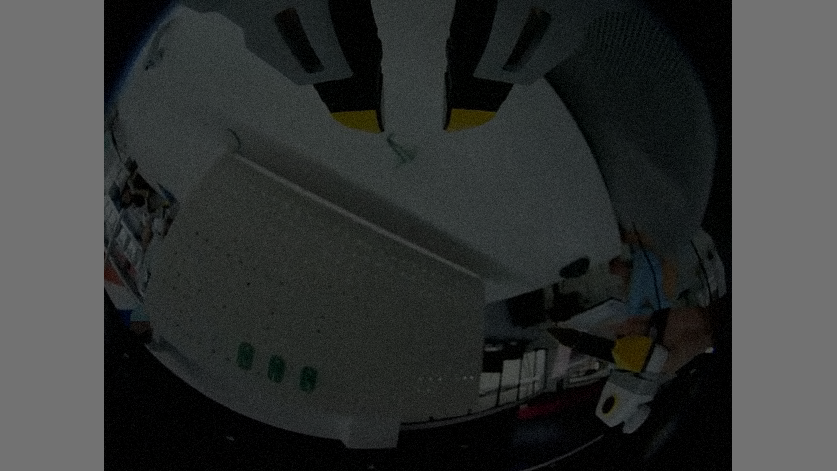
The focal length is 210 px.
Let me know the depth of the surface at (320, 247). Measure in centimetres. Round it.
33 centimetres from the camera.
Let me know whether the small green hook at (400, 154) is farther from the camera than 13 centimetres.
Yes
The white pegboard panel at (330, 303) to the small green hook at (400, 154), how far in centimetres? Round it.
Looks like 25 centimetres.
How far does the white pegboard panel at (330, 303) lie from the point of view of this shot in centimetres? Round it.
The white pegboard panel at (330, 303) sits about 30 centimetres away.
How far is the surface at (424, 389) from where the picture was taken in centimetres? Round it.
Maybe 32 centimetres.
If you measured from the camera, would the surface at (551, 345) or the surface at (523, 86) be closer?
The surface at (523, 86) is the nearer one.
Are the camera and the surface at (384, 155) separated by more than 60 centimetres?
No
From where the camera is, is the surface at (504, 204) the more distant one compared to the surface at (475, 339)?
No
